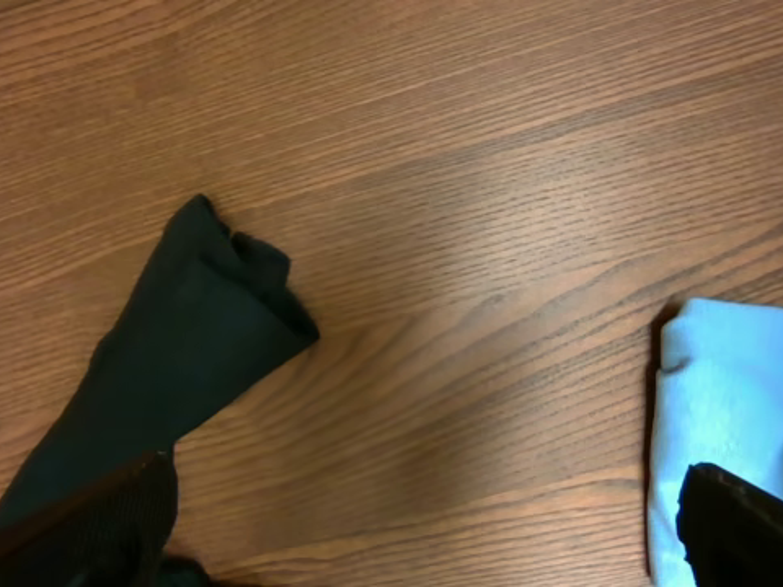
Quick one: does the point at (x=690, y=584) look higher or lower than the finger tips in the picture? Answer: lower
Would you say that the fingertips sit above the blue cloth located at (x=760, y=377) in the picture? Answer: no
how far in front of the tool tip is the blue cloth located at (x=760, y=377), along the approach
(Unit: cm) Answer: 17.0 cm
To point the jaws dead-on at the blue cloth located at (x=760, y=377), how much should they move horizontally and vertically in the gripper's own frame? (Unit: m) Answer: 0.182 m to the right, 0.096 m down
